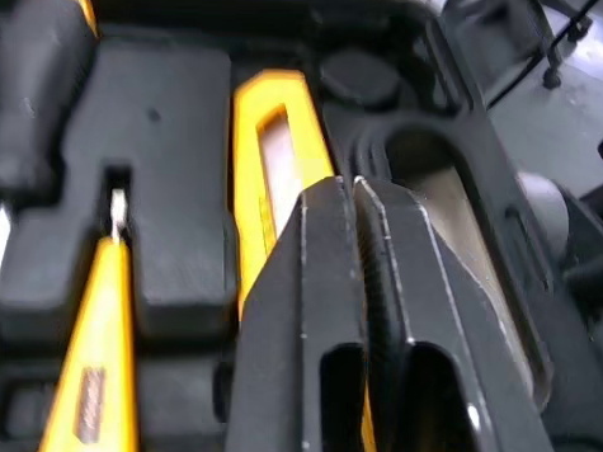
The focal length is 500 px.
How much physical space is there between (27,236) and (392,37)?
0.500 feet

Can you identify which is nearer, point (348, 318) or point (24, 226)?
point (348, 318)

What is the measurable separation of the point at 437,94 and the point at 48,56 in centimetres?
13.0

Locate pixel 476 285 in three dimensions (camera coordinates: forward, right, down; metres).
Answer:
(0.067, 0.024, 0.008)

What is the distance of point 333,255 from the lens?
0.067 metres

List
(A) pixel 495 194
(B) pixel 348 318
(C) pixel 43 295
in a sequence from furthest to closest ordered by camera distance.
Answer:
(A) pixel 495 194 → (C) pixel 43 295 → (B) pixel 348 318

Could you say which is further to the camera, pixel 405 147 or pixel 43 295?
pixel 405 147

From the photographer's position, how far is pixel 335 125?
17.1 cm

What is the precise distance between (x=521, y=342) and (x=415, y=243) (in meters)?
0.075

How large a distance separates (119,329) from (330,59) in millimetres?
119

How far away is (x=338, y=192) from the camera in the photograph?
0.081 m

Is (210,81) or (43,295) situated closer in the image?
(43,295)

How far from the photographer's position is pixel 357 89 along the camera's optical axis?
0.175 m

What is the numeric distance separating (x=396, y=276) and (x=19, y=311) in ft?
0.286

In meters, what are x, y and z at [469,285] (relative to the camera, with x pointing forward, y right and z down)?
(0.067, 0.023, 0.008)

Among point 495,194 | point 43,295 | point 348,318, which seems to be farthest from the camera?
point 495,194

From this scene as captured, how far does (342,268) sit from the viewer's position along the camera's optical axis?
0.065 meters

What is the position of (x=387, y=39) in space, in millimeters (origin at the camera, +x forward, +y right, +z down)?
(202, 35, -76)

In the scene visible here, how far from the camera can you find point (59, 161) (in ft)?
0.455

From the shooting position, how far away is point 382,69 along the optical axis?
0.182m

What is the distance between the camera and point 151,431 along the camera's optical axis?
0.345 feet

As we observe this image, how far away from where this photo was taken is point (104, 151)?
0.471ft

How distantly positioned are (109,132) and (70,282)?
52 millimetres
